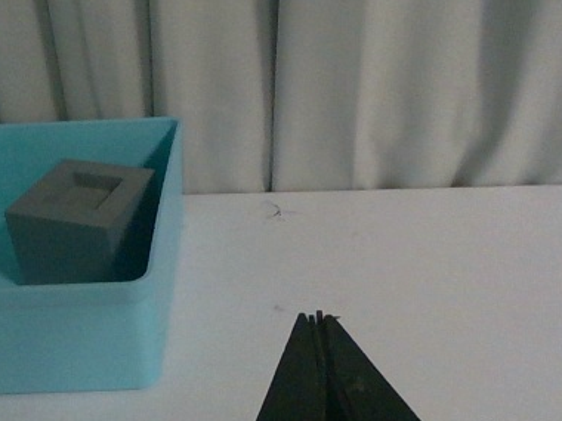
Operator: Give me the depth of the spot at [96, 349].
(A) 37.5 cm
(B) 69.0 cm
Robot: (A)
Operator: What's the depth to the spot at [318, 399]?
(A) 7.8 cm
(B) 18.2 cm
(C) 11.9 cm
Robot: (A)
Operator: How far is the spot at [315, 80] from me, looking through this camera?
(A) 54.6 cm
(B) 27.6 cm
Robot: (A)
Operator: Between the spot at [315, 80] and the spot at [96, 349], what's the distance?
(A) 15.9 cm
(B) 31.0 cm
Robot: (B)
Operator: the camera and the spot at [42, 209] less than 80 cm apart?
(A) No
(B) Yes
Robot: (B)
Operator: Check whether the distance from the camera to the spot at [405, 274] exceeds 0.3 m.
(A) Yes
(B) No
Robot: (A)
